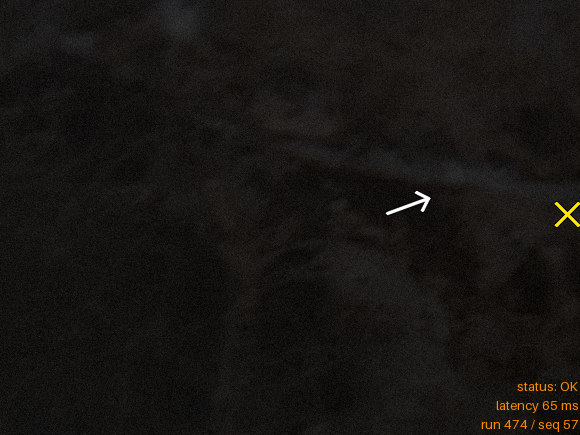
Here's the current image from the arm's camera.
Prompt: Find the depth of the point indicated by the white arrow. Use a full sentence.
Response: The distance from the camera to the point indicated by the white arrow is 10 cm.

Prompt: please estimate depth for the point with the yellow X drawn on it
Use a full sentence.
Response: The point with the yellow X drawn on it appears at a camera distance of 9 cm.

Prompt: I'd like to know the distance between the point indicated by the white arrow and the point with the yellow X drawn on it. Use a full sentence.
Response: Measured in 3D, the distance from the point indicated by the white arrow to the point with the yellow X drawn on it is 2 cm.

